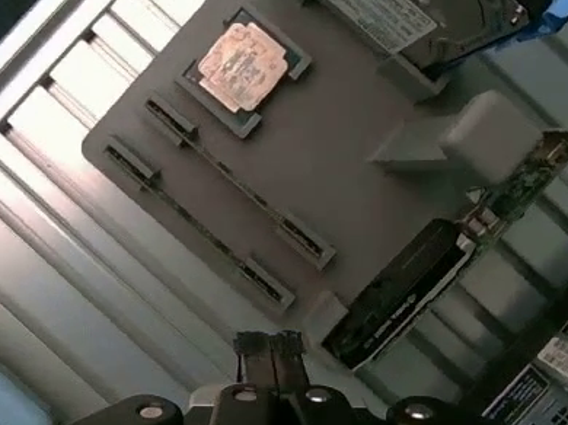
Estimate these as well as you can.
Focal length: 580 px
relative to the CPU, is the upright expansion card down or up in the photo Down
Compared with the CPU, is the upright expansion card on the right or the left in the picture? Right
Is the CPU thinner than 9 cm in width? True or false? True
